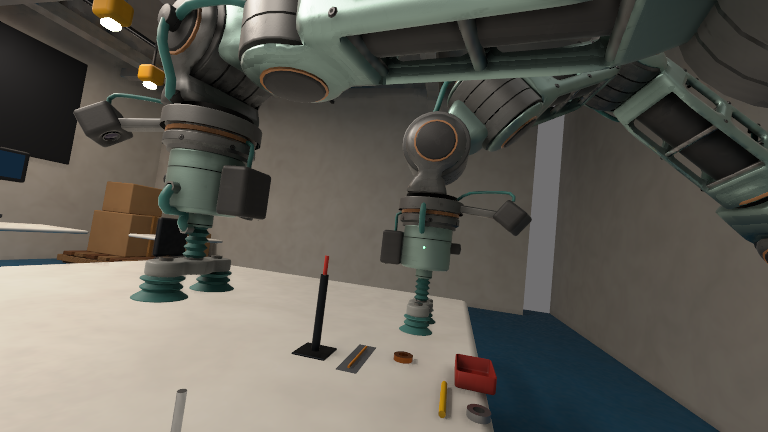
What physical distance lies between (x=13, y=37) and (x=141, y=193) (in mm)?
2846

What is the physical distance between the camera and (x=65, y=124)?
564.0cm

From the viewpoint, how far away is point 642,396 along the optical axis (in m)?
2.565

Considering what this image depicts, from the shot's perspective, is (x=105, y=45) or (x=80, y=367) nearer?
(x=80, y=367)

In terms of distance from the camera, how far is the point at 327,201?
21.159 feet

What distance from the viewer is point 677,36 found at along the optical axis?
0.451ft

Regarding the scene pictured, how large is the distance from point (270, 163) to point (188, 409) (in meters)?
6.860

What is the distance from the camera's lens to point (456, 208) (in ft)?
1.052

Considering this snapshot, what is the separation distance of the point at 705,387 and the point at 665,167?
1.856 meters

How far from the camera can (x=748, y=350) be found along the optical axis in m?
1.986

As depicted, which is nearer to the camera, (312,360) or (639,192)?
(312,360)

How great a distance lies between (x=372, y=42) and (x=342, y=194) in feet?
20.588

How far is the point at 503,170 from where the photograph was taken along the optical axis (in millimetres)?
5761

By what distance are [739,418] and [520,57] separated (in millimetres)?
3146

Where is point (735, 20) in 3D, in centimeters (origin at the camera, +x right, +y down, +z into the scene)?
(12.9, -7.2, 11.6)

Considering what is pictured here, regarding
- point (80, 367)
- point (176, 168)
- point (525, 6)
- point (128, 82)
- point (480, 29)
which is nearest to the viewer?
point (525, 6)

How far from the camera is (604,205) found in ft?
13.597

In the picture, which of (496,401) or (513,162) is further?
(513,162)

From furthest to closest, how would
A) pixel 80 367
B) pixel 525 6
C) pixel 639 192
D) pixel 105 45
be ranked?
pixel 105 45, pixel 639 192, pixel 80 367, pixel 525 6

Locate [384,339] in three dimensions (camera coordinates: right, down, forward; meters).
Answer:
(0.001, 0.348, 0.894)

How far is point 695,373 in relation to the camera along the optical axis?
2.383 m

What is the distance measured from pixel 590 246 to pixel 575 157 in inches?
68.79

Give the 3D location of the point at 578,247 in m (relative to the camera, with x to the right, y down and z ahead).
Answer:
(2.992, 0.485, 4.876)
